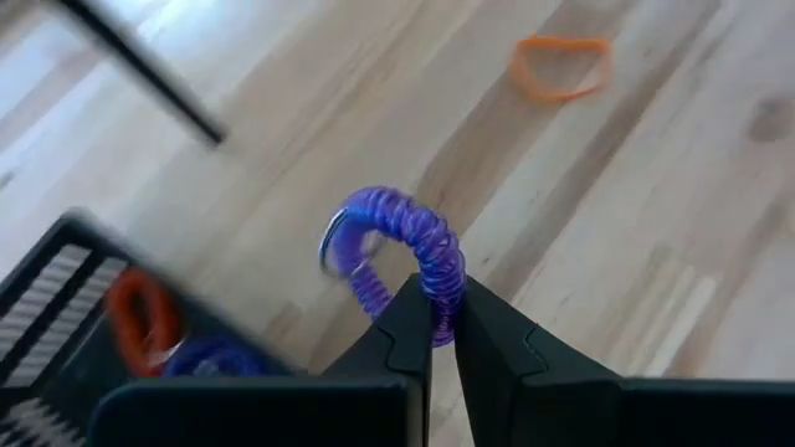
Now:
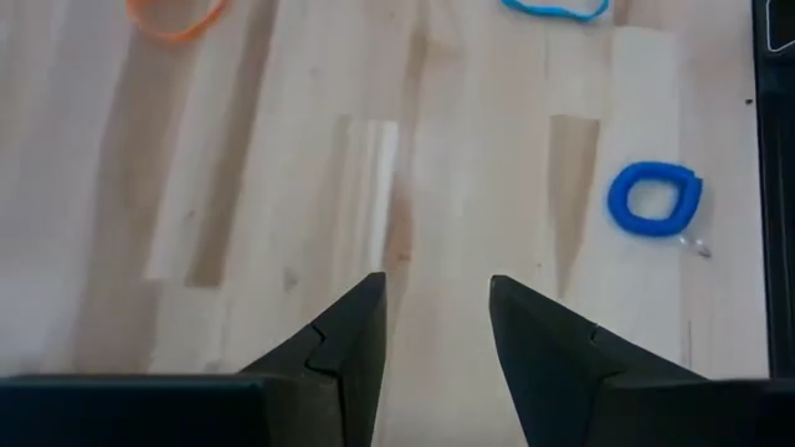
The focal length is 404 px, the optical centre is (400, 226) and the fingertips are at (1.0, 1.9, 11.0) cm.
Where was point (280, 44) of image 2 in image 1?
[631, 147]
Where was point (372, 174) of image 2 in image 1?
[671, 316]
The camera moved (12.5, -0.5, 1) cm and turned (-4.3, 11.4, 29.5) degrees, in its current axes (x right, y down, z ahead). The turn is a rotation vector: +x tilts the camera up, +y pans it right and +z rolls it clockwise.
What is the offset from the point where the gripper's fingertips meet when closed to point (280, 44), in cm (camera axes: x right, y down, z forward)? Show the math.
Match in image 1: (631, 147)
Lens distortion: small
Corrected for the turn = (631, 147) rotated by (4.3, -11.4, -29.5) degrees = (471, 44)
Shift in x = 471 - 280 = 191 px
Pixels from centre = 471 - 400 = 71 px
Depth = (focal length * move right - pixels from centre * move ahead) / shift = (404 * 12.5 - 71 * 1) / 191 = (5050 - 71) / 191 = 4979 / 191 = 26.1 cm
Right of the camera = (x - centre x) * depth / focal length = (280 - 400) * 26.1 / 404 = -7.8 cm
Down from the camera = (y - centre y) * depth / focal length = (44 - 226) * 26.1 / 404 = -11.8 cm
From the fingertips = (right, down, depth) - fingertips = (-7.8, -11.8, 26.1) - (1.0, 1.9, 11.0) = (-8.8, -13.7, 15.1) cm
Between the fingers? no
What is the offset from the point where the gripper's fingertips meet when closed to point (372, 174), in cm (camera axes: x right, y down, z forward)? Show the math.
Match in image 1: (671, 316)
Lens distortion: small
Corrected for the turn = (671, 316) rotated by (4.3, -11.4, -29.5) degrees = (570, 168)
Shift in x = 570 - 372 = 198 px
Pixels from centre = 570 - 400 = 170 px
Depth = (focal length * move right - pixels from centre * move ahead) / shift = (404 * 12.5 - 170 * 1) / 198 = (5050 - 170) / 198 = 4880 / 198 = 24.6 cm
Right of the camera = (x - centre x) * depth / focal length = (372 - 400) * 24.6 / 404 = -1.7 cm
Down from the camera = (y - centre y) * depth / focal length = (174 - 226) * 24.6 / 404 = -3.2 cm
From the fingertips = (right, down, depth) - fingertips = (-1.7, -3.2, 24.6) - (1.0, 1.9, 11.0) = (-2.7, -5.1, 13.6) cm
Between the fingers? no
